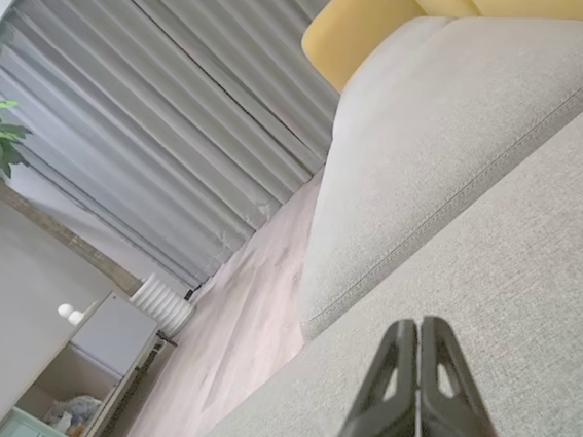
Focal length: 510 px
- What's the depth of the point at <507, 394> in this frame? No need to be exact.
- Maybe 20 cm.
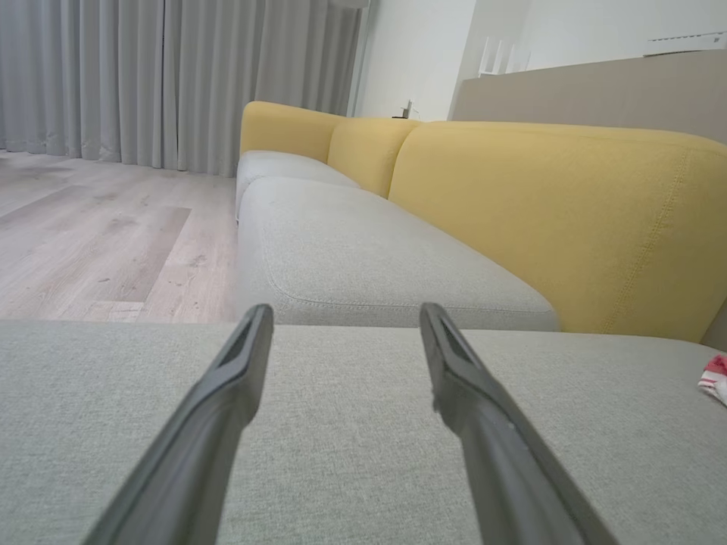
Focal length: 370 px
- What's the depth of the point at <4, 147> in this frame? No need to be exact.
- Maybe 271 cm.
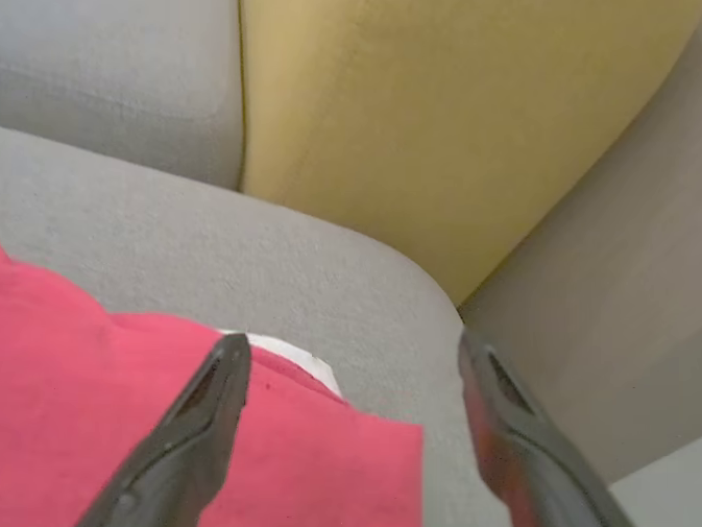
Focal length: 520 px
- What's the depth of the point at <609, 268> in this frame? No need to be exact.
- Maybe 49 cm.
